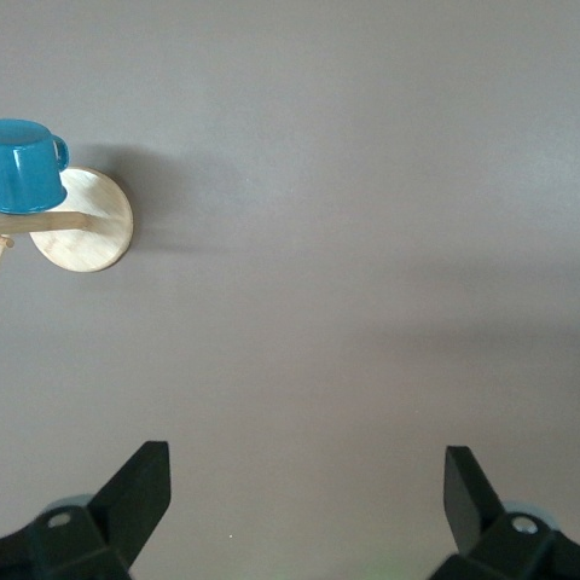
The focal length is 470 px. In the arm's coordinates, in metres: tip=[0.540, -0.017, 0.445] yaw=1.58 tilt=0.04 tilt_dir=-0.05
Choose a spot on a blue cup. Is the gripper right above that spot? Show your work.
Blue cup: pixel (21, 157)
Spot straight below the gripper: (330, 297)
Gap right in the image ≈ -0.278 m
Gap up in the image ≈ 0.159 m
Image right, in the arm's axes = (cos(yaw), sin(yaw)) = (cos(1.58), sin(1.58)) = (-0.009, 1.000)
Image up, in the arm's axes = (-sin(yaw), cos(yaw)) = (-1.000, -0.009)
Move = gap right × image right + gap up × image up = -0.278 × (-0.009, 1.000) + 0.159 × (-1.000, -0.009) = (-0.156, -0.279) m
Target = tip + move = (0.540, -0.017) + (-0.156, -0.279) = (0.384, -0.296) m
Distance to move = √((-0.156)² + (-0.279)²) = 0.320 m
Lined up (within 0.02 m)? 0.320 ≥ 0.02, so no
